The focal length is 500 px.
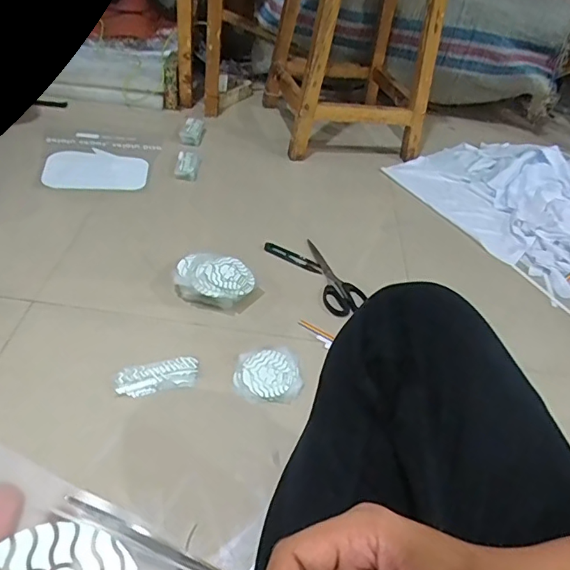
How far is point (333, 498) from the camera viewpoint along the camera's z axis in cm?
40.9

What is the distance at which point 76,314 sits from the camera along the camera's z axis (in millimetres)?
758

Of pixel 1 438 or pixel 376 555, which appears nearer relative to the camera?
pixel 376 555

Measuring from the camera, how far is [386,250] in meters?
1.018

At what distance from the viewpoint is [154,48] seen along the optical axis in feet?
4.083

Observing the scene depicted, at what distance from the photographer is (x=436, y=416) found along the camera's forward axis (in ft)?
1.338

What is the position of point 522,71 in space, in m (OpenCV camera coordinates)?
(0.618, -0.557, 1.314)

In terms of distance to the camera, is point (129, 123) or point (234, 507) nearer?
point (234, 507)

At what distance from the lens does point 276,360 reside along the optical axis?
0.728 metres

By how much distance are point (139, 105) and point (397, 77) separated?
0.679 metres

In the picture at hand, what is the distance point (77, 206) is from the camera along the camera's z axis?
3.114ft

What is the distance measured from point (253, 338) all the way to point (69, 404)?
0.882 feet

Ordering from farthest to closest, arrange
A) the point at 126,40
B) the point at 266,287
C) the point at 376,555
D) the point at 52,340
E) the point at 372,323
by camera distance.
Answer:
the point at 126,40 → the point at 266,287 → the point at 52,340 → the point at 372,323 → the point at 376,555

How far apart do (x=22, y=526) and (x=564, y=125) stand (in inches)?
71.45

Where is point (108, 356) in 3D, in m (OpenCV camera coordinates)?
(-0.251, 0.102, 0.718)

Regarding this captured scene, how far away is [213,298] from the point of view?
0.772 metres

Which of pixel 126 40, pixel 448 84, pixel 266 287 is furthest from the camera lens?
pixel 448 84

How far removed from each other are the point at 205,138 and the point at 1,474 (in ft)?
3.589

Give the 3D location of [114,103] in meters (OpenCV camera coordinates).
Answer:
(-0.435, -0.463, 1.289)

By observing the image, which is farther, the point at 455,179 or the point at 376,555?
the point at 455,179

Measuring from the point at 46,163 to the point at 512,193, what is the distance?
1033mm

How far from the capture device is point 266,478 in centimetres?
60.6
